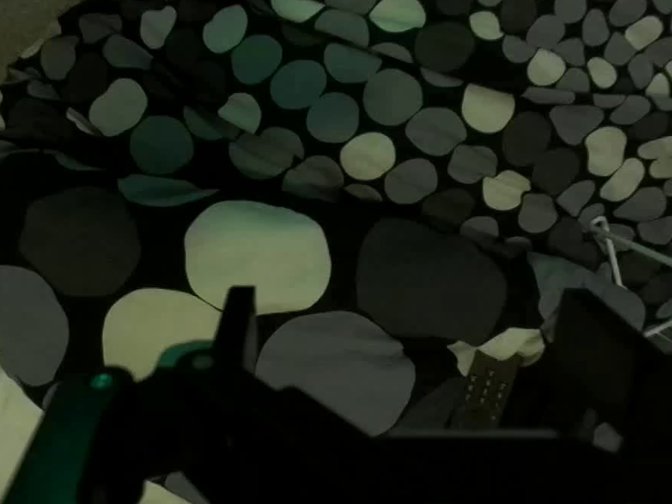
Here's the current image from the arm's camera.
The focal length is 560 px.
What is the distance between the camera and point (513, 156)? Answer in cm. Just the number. 48.1
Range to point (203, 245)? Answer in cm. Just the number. 37.2
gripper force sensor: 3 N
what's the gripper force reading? 3 N
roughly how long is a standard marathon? A marathon is about 42.2 km long.
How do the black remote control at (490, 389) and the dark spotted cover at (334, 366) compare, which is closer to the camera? dark spotted cover
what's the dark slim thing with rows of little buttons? a remote control
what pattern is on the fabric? It has rounded pale, grey and teal-ish spots on a black background.
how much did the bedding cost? can't tell from the photo
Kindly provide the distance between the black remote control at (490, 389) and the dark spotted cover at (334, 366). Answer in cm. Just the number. 17.2
